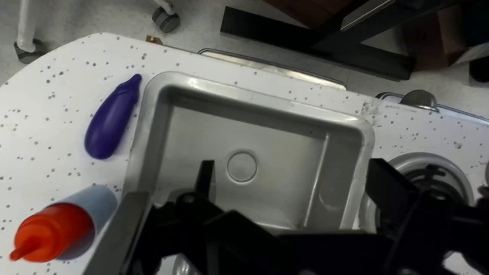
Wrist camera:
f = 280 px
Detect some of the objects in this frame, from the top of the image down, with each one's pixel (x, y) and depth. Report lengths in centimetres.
black caster wheel: [167, 23], 74.1 cm
cardboard box: [435, 40], 79.0 cm
black metal stand: [338, 41], 73.2 cm
black caster wheel: [24, 57], 72.3 cm
purple toy eggplant: [105, 131], 25.6 cm
metal sink: [284, 164], 36.3 cm
stove burner: [431, 177], 31.5 cm
orange squeeze bottle: [45, 235], 19.7 cm

